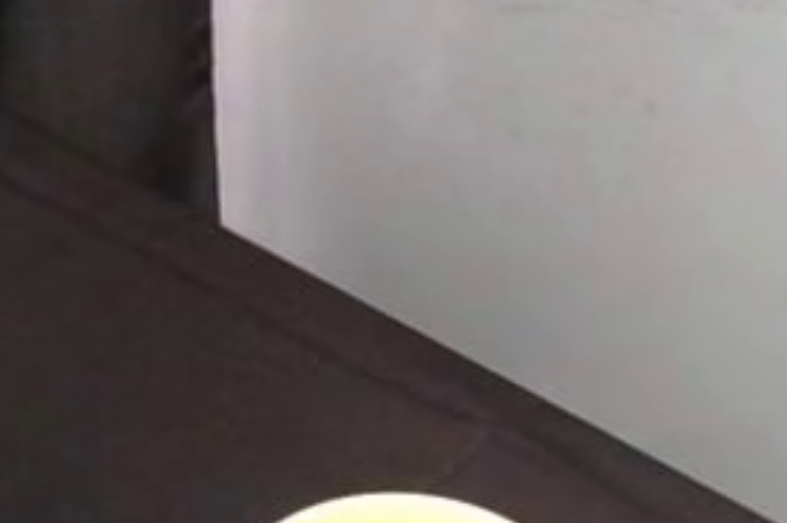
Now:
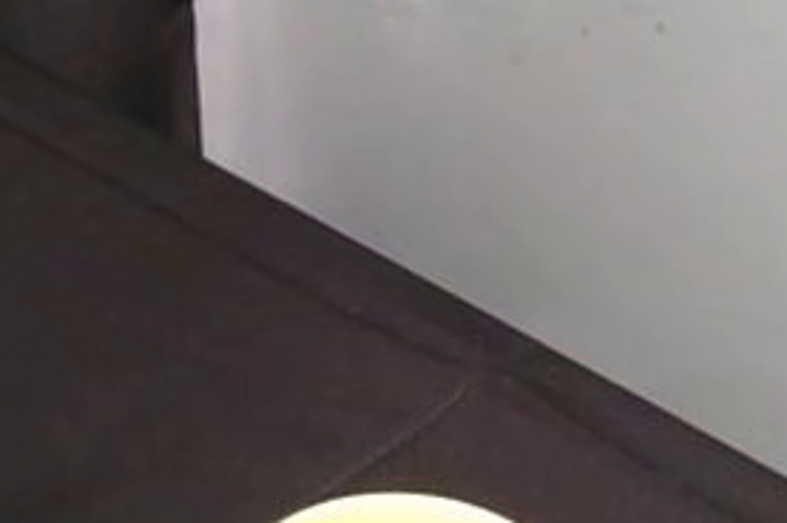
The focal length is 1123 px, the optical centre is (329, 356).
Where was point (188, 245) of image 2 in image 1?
[220, 313]
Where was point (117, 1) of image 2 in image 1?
[142, 82]
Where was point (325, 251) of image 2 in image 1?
[346, 318]
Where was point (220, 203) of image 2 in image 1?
[245, 271]
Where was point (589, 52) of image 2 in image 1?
[586, 130]
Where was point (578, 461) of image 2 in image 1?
[584, 509]
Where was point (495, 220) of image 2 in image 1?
[499, 285]
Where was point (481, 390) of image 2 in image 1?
[494, 445]
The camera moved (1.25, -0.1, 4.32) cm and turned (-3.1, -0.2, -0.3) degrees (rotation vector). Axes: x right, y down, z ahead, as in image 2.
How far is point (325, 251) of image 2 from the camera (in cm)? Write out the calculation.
Match in image 1: (346, 318)
Lens distortion: small
Corrected for the turn = (346, 318) rotated by (3.1, 0.2, 0.3) degrees = (350, 257)
Parallax in x = 350 − 325 = 25 px
Pixels from centre = 350 − 329 = 21 px
Depth = (focal length × move right − pixels from centre × move ahead) / parallax = (1123 × 1.25 − 21 × 4.32) / 25 = (1403.75 − 90.72) / 25 = 1313.03 / 25 = 52.5 cm
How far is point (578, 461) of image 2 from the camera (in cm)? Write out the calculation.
Match in image 1: (584, 509)
Lens distortion: small
Corrected for the turn = (584, 509) rotated by (3.1, 0.2, 0.3) degrees = (586, 449)
Parallax in y = 449 − 461 = -12 px
Pixels from centre = 449 − 356 = 93 px
Depth = (focal length × move down − pixels from centre × move ahead) / parallax = (1123 × (-0.1) − 93 × 4.32) / (-12) = (-112.3 − 401.76) / (-12) = -514.06 / (-12) = 42.8 cm
